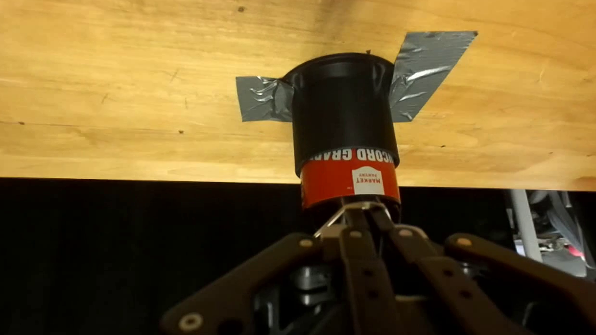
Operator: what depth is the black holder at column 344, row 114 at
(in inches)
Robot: 10
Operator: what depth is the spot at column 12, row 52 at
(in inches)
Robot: 9
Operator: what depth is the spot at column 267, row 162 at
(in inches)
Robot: 17
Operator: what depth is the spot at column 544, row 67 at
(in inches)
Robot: 11
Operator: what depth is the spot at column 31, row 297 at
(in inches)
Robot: 23
